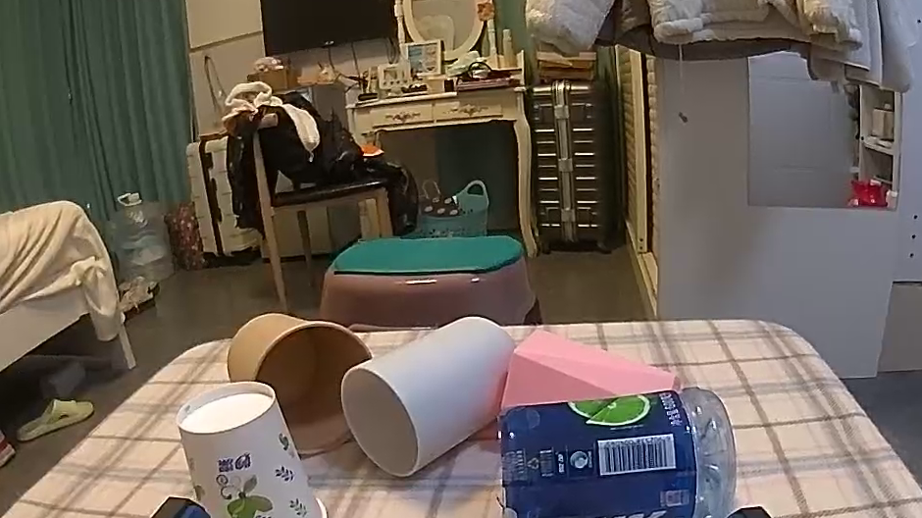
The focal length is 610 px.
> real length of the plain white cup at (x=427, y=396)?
0.11 m
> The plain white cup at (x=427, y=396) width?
0.07 m
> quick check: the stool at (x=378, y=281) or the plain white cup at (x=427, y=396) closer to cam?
the plain white cup
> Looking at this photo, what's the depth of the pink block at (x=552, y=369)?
0.35 m
